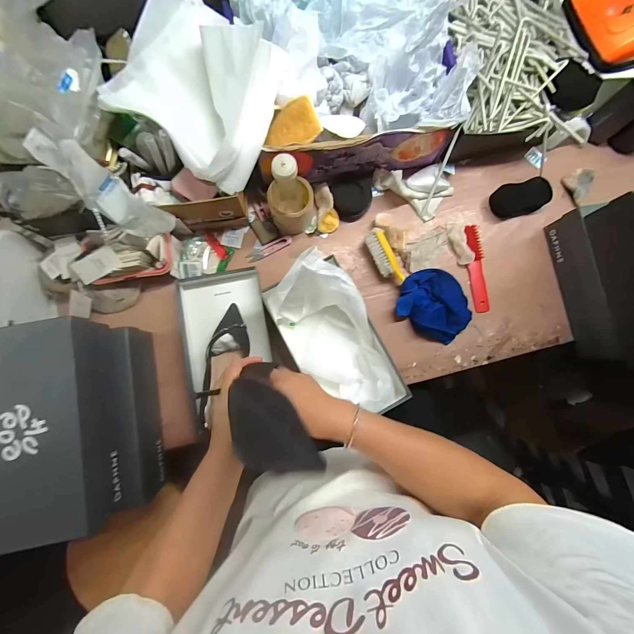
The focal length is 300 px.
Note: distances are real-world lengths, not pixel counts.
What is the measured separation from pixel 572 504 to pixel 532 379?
44.1 centimetres

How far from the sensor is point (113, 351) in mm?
503

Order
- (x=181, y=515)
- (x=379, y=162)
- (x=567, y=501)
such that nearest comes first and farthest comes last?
(x=181, y=515), (x=379, y=162), (x=567, y=501)

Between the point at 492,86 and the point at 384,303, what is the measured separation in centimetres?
45.7

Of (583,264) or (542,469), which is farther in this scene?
(542,469)

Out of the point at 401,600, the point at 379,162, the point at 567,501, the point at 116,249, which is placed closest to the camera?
the point at 401,600

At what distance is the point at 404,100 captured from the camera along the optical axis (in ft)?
1.826

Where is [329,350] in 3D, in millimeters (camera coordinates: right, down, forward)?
(25, 65, 593)

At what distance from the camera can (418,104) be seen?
0.547 m

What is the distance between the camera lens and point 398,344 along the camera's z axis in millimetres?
639

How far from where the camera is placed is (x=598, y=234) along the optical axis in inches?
21.63

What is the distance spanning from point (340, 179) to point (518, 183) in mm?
378

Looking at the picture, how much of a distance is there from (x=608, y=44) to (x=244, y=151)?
714 mm

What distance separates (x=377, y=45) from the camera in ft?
1.782

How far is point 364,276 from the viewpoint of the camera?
0.654m

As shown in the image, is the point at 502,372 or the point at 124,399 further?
the point at 502,372

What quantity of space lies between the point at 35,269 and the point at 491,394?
1.409 metres

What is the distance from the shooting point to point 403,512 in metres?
0.280

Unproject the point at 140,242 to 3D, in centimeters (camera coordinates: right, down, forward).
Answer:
(-33.7, -14.3, 58.0)

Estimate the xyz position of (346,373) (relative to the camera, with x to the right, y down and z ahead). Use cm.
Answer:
(5.8, 11.1, 58.9)

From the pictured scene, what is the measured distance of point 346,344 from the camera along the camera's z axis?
23.30 inches

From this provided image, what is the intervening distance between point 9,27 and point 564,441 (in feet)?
5.277

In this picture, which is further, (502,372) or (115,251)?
(502,372)
